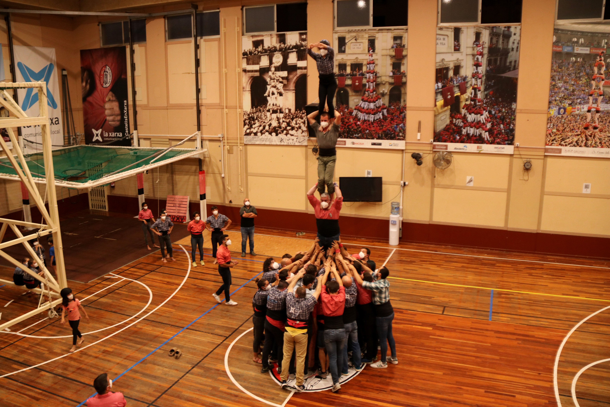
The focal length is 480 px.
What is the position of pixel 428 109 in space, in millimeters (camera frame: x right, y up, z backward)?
(3844, 2913, -14820)

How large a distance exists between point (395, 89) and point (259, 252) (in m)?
6.66

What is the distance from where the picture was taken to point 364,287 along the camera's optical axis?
8.26m

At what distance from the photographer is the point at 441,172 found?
15039 mm

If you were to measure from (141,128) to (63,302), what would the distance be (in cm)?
1086

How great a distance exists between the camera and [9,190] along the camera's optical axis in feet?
55.9

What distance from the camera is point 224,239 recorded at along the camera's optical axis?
1084 centimetres

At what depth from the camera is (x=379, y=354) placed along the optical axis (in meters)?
9.09

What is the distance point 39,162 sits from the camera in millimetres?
15242

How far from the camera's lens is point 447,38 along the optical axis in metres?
14.3

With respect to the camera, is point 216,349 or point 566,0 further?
point 566,0

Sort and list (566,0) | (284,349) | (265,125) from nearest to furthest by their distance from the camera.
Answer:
(284,349) < (566,0) < (265,125)

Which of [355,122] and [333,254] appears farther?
[355,122]

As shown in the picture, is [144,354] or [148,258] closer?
[144,354]

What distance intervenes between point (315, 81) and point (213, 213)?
5.70 meters

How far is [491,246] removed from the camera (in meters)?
14.9

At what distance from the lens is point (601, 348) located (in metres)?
9.27

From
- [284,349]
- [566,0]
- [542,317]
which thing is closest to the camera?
[284,349]

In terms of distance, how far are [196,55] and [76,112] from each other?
6234 mm

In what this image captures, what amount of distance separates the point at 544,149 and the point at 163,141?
13.2 meters

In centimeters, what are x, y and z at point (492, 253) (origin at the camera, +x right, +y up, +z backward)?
(577, -153, -1470)

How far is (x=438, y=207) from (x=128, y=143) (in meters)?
12.0

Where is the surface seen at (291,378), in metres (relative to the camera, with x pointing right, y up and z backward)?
(-0.24, -3.03, -8.23)
